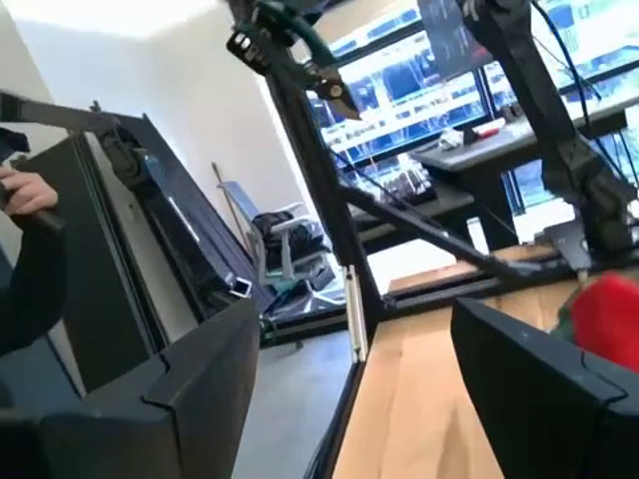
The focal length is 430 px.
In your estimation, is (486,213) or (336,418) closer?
(336,418)

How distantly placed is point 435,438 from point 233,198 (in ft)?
8.002

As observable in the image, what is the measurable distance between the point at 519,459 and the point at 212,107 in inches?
140.52

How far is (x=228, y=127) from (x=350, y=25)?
3.993 ft

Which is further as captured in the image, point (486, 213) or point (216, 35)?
point (216, 35)

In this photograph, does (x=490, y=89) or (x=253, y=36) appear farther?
(x=490, y=89)

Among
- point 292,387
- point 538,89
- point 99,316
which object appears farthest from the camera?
point 99,316

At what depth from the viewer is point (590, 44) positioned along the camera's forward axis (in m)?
2.945

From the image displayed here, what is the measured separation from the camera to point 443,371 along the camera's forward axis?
0.520 metres

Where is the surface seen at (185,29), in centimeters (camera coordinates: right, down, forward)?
(-102.5, -160.7, 327.3)

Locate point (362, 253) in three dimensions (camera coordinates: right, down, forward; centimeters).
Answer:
(7.0, 2.2, 68.9)

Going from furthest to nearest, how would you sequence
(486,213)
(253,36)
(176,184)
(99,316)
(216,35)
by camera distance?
1. (216,35)
2. (176,184)
3. (99,316)
4. (486,213)
5. (253,36)

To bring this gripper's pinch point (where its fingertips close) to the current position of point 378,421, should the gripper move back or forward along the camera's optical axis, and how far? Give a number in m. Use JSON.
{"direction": "forward", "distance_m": 0.370}

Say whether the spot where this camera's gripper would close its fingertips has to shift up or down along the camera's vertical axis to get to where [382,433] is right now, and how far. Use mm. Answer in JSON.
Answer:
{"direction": "down", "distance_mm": 189}

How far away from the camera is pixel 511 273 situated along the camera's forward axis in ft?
2.065

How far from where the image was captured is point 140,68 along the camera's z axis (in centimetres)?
315.2

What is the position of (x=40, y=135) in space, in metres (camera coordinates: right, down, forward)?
(-1.643, -0.616, 2.517)

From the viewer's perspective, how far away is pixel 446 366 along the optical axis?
0.526 metres

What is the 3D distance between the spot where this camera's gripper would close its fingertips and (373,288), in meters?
0.595

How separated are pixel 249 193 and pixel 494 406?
344.1 centimetres

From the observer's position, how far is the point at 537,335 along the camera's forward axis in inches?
3.20

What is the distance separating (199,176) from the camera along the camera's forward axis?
10.882 feet

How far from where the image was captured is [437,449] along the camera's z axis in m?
0.409

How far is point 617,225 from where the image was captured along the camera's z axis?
0.581m

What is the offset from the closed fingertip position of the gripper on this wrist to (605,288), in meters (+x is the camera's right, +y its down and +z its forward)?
(0.150, 0.009, 0.130)

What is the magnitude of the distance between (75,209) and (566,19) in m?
3.464

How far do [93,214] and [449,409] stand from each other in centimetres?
252.0
